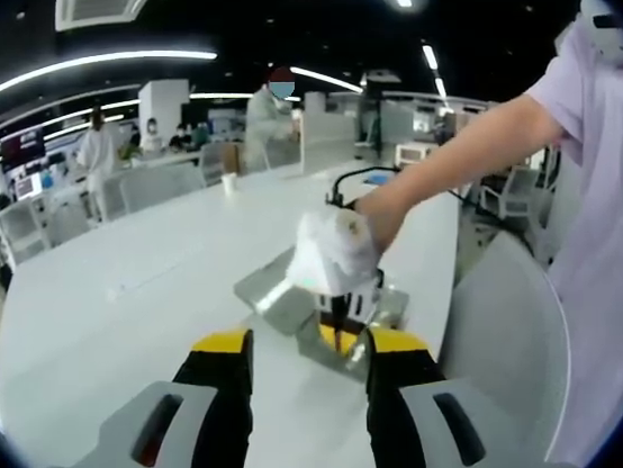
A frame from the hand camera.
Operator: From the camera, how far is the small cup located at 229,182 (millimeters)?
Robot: The distance from the camera to the small cup located at 229,182 is 1060 millimeters.
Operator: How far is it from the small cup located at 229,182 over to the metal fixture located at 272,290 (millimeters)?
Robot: The distance separating the small cup located at 229,182 and the metal fixture located at 272,290 is roughly 835 millimeters.
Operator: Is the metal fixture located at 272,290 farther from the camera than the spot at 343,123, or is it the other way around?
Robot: Of the metal fixture located at 272,290 and the spot at 343,123, the camera is farther from the spot at 343,123.
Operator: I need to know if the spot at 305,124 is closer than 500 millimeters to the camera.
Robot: No
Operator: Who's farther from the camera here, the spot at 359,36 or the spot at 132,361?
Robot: Of the spot at 359,36 and the spot at 132,361, the one sitting further away is the spot at 359,36.
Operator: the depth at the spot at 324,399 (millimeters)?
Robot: The camera depth at the spot at 324,399 is 247 millimeters.
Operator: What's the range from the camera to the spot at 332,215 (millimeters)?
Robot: The spot at 332,215 has a depth from the camera of 175 millimeters.
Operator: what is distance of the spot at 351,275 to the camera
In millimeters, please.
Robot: Relative to the camera, the spot at 351,275 sits at a depth of 183 millimeters.
